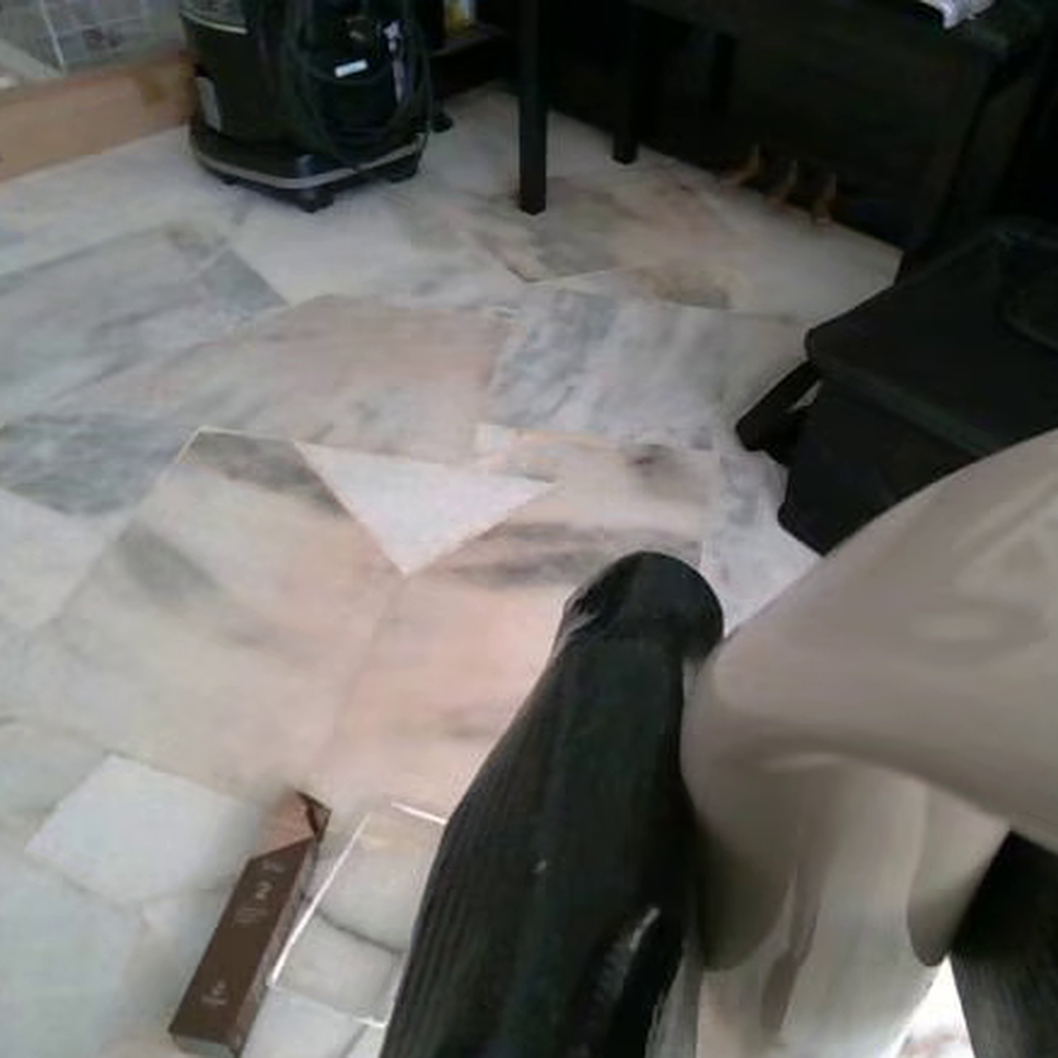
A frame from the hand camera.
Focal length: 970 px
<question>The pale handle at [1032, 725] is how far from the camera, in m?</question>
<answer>0.081m</answer>
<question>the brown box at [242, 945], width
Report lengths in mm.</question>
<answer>54mm</answer>
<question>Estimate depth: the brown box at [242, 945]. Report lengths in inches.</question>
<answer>28.7in</answer>
